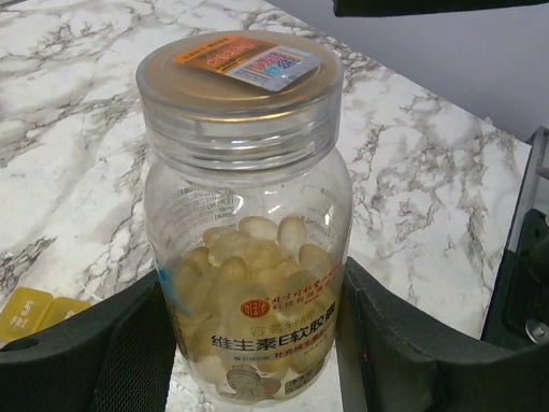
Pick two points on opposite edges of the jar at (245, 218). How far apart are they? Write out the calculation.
Real span ≈ 4.8 cm
Edge pixels: (146, 224), (351, 212)
Span in the image = √((351 − 146)² + (224 − 212)²) = 205 px
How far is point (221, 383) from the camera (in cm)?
11.3
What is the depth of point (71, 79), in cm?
49.8
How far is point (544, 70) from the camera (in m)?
0.624
